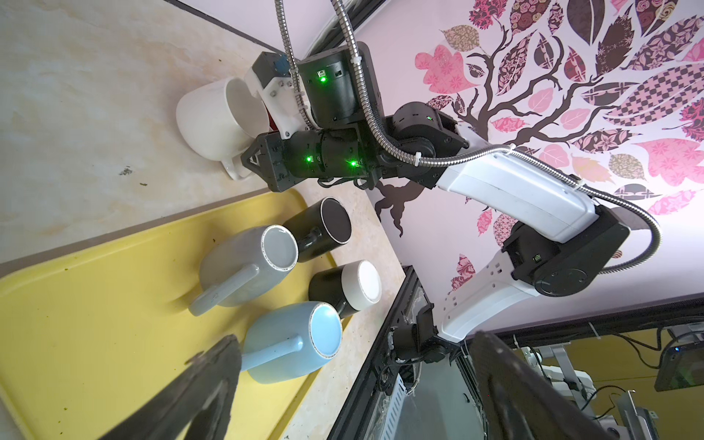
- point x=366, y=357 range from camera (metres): 0.491
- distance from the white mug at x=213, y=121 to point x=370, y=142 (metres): 0.209
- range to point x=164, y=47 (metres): 0.382
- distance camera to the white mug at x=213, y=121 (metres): 0.316
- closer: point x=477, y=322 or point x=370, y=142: point x=370, y=142
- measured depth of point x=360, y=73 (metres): 0.223
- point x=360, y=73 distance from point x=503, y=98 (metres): 0.602
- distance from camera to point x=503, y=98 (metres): 0.653
